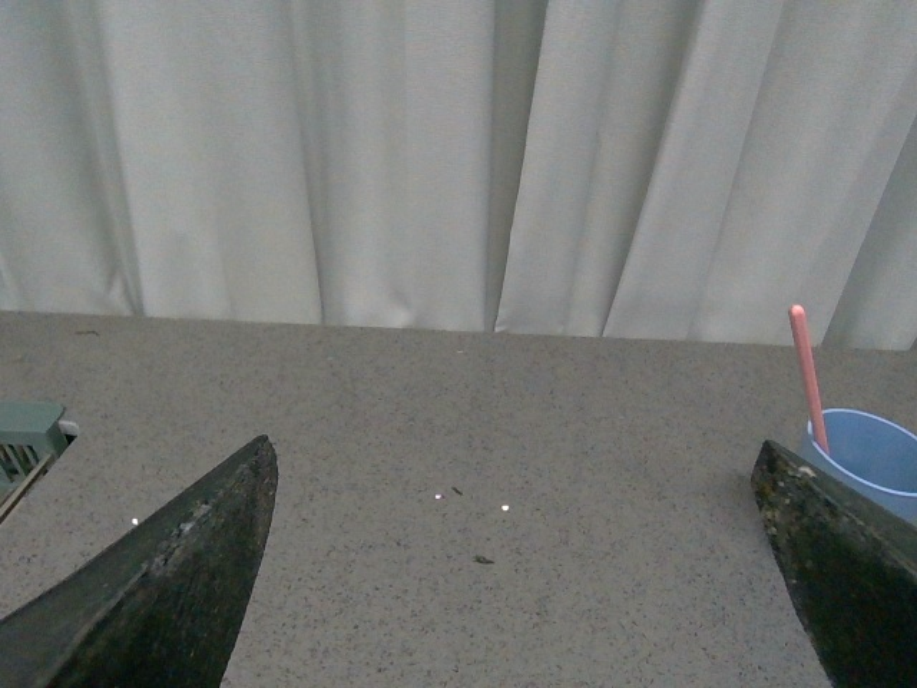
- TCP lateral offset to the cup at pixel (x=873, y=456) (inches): 11 right
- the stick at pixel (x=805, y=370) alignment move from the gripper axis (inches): 8 right / 5 down
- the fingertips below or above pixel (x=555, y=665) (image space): above
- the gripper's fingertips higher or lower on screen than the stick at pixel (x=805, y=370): lower
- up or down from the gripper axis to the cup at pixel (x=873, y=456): down
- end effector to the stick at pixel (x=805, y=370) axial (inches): 9
